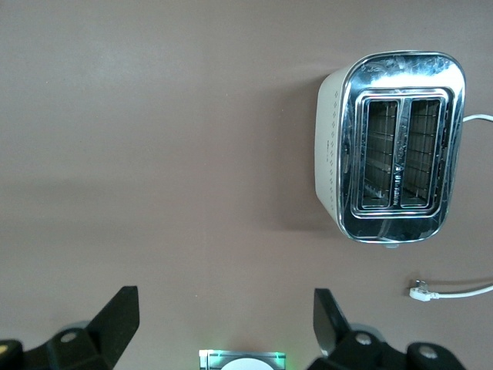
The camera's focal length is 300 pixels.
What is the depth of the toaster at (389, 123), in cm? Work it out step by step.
True size ≈ 24.6 cm
Opposite edges: (381, 243), (394, 52)
Size in pixels = sqrt((394 - 381)^2 + (243 - 52)^2) = 191 px
Distance = focal length * true size / size in pixels = 300 * 24.6 / 191 = 38.6 cm
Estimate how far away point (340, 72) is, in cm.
41.4
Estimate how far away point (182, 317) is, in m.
0.653
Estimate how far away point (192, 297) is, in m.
0.641
